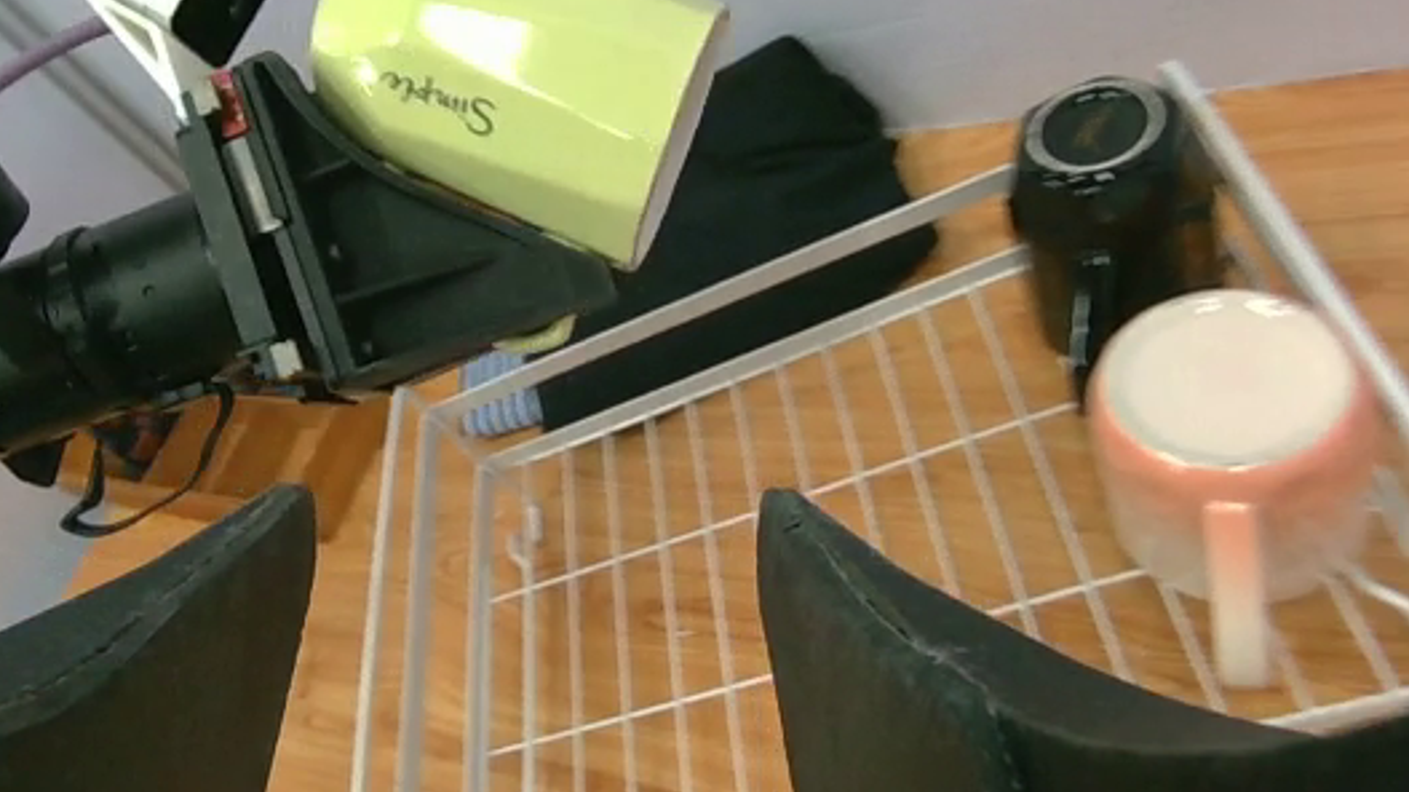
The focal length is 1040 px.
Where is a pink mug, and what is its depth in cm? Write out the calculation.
Location: (1236, 426)
Edge pixels: (1136, 316), (1328, 573)
Size in the image = √((1328 − 1136)² + (573 − 316)²) = 321 px
Physical size ≈ 11.2 cm
Depth = focal length × physical size ÷ size in the image = 1040 × 11.2 ÷ 321 = 36.3 cm
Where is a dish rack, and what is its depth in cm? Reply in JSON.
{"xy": [570, 766], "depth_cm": 53.9}
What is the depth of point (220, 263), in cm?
29.0
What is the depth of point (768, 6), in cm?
62.6
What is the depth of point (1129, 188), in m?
0.388
